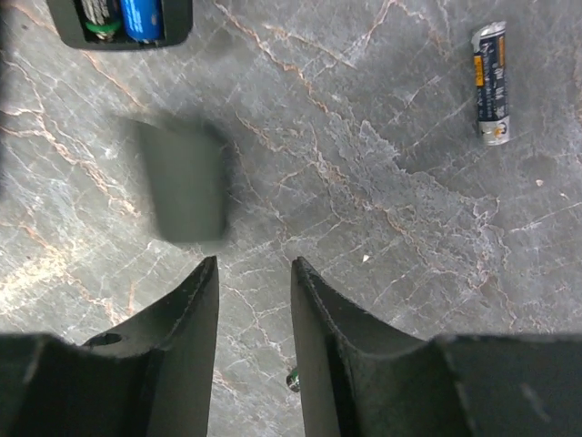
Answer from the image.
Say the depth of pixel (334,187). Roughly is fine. 0.17m
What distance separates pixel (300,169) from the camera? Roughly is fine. 0.16m
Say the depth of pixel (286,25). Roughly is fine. 0.14m
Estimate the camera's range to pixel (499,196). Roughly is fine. 0.17m
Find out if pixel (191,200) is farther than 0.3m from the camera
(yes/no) no
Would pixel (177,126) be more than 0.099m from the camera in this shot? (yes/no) yes
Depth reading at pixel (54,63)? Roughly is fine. 0.14m
